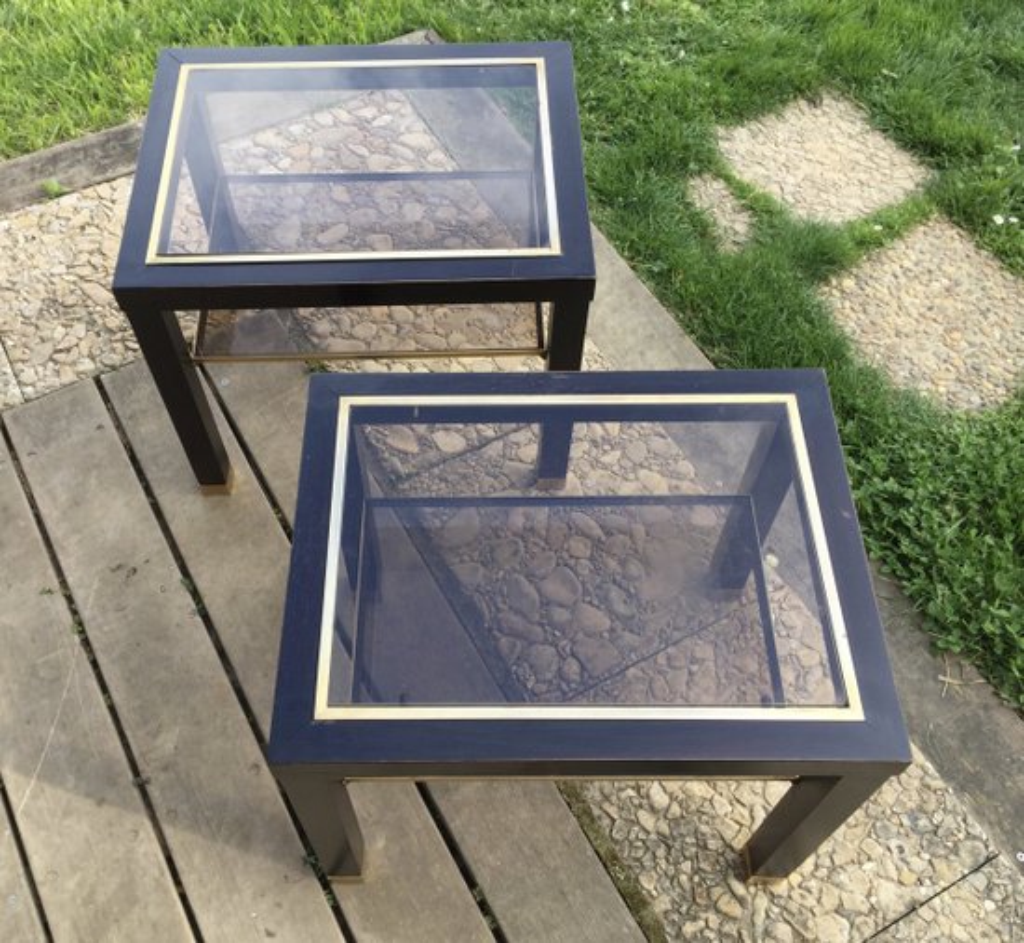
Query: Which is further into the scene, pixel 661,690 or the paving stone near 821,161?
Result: Comparing pixel 661,690 with the paving stone near 821,161, the object at greater depth is the paving stone near 821,161.
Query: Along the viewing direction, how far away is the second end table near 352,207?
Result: The second end table near 352,207 lies at roughly 184 centimetres from the camera.
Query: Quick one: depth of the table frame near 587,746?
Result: The depth at the table frame near 587,746 is 135 centimetres.
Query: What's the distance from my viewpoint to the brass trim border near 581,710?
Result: The depth of the brass trim border near 581,710 is 137 centimetres.
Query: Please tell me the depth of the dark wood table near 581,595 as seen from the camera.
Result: The depth at the dark wood table near 581,595 is 153 centimetres.
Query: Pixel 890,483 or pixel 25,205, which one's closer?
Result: From the camera's viewpoint, the closer of pixel 25,205 and pixel 890,483 is pixel 890,483.
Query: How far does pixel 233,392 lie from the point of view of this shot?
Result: From the look of it, pixel 233,392 is 211 centimetres from the camera.
